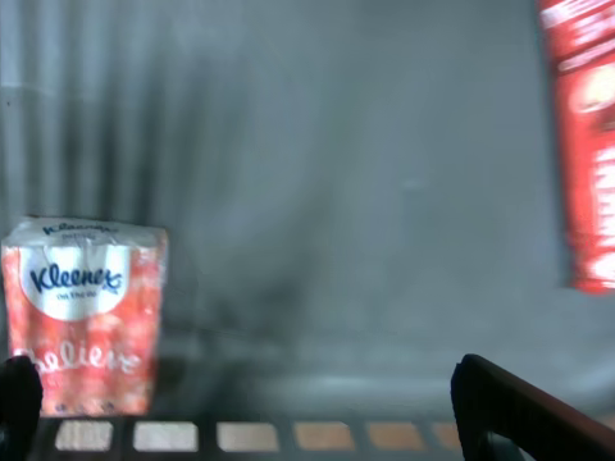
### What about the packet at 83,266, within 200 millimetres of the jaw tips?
Yes.

